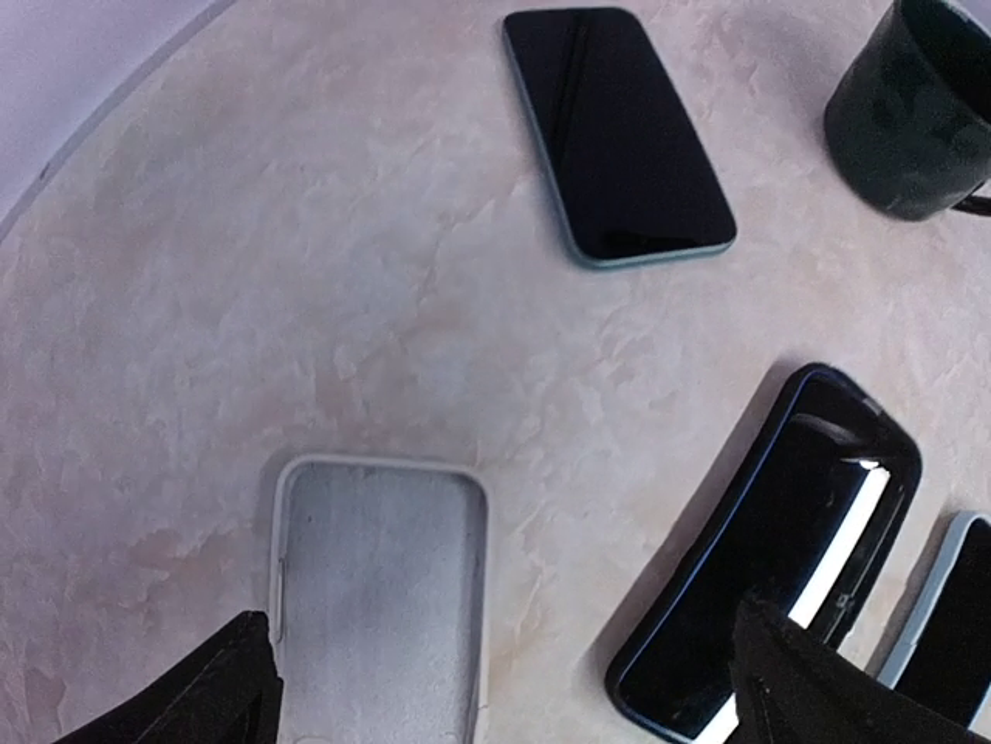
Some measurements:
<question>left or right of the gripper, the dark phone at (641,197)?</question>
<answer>I'm going with right.</answer>
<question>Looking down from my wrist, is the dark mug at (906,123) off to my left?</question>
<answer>No</answer>
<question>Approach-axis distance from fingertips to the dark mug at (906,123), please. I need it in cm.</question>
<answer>That'd be 13.0 cm.</answer>
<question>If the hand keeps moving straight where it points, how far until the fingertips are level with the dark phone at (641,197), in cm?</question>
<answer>15.0 cm ahead.</answer>
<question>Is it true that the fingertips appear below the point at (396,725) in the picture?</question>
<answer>No.</answer>
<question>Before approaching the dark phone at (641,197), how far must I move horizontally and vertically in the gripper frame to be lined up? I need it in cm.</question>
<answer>It's 5.6 cm right and 6.0 cm up.</answer>
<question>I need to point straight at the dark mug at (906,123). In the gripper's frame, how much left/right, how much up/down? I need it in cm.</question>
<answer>Go 16.9 cm right and 10.7 cm up.</answer>
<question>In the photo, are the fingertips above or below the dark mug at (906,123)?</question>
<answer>In the photo, the fingertips are below the dark mug at (906,123).</answer>
